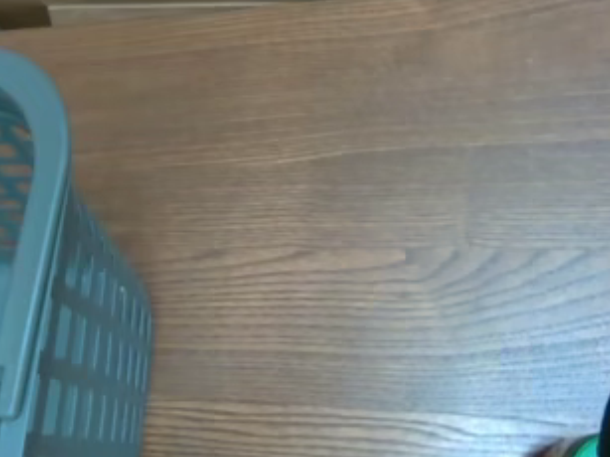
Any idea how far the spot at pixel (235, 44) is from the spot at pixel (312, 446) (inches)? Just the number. 14.5
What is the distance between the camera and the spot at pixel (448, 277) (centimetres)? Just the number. 52.0
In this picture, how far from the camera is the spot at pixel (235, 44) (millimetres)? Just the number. 618
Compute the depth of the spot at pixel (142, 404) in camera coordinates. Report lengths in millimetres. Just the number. 491
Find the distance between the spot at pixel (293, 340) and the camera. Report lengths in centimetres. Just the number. 51.6
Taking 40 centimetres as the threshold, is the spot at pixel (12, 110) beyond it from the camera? No.
